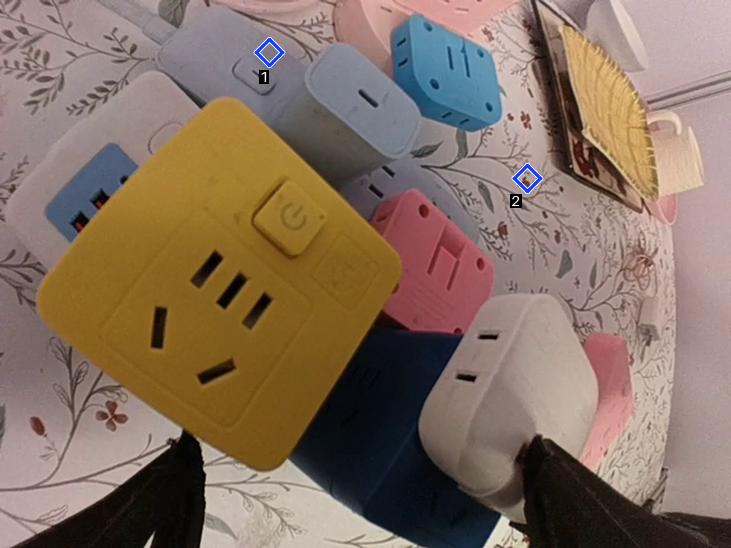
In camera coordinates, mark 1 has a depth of 14.3 centimetres.
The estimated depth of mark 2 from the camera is 27.8 centimetres.
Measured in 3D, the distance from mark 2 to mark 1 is 21.5 centimetres.
